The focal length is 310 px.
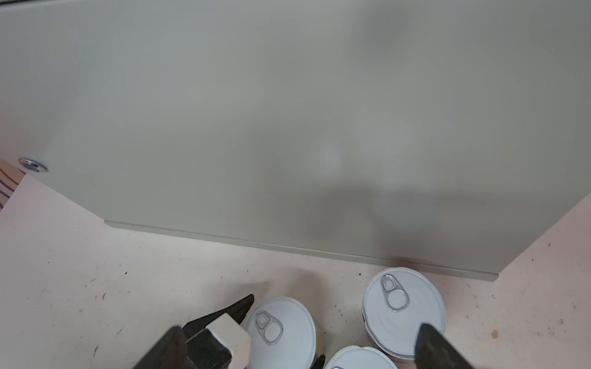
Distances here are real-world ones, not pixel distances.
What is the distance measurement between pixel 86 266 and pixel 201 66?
0.44 metres

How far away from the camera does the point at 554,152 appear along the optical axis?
15.8 centimetres

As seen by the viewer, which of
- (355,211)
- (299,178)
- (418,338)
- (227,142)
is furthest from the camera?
(355,211)

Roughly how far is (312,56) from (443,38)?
0.05 meters

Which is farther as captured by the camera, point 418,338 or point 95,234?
point 95,234

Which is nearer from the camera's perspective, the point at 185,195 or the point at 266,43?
the point at 266,43

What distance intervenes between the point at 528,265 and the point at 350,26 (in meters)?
0.35

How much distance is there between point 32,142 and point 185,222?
0.17 m

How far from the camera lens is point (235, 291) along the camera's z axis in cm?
39.7

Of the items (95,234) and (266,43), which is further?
(95,234)

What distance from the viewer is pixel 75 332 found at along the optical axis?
42.0 centimetres

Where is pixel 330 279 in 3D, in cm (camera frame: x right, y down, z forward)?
(4.2, 10.8, 37.8)

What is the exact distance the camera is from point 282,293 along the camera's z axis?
0.38 meters

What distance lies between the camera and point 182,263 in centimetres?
43.2

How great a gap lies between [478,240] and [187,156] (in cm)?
25.3

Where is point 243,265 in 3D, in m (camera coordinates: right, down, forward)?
(-0.070, 0.100, 0.412)

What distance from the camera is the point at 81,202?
0.42m

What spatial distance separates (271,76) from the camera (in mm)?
152

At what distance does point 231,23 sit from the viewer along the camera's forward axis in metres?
0.13

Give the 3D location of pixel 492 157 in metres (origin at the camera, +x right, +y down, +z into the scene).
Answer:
(0.111, -0.014, 0.172)

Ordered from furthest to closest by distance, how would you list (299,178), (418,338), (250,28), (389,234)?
(389,234) > (299,178) > (250,28) > (418,338)

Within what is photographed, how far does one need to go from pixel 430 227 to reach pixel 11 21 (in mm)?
307

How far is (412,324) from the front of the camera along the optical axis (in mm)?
285
